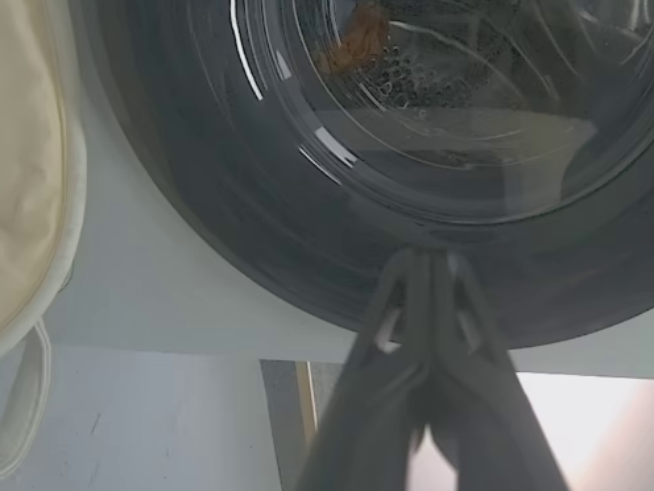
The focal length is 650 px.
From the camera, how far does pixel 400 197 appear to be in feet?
1.574

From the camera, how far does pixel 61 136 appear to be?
479mm

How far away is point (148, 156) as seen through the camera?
0.487 meters

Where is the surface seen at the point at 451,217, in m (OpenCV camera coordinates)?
(0.090, -0.020, 0.469)

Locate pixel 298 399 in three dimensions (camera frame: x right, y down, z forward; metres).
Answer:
(-0.066, 0.385, 1.700)

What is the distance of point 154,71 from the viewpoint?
44.7 cm

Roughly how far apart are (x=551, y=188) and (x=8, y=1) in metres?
0.387

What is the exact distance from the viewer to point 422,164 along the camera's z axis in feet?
1.585

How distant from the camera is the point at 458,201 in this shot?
0.471 m

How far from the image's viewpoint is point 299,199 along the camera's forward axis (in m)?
0.485

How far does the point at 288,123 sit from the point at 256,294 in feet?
0.560

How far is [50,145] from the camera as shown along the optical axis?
47.6 cm

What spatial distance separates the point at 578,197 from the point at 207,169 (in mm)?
264

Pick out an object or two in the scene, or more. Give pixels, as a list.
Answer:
- clothes (356,40)

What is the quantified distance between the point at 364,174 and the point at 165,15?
0.171m
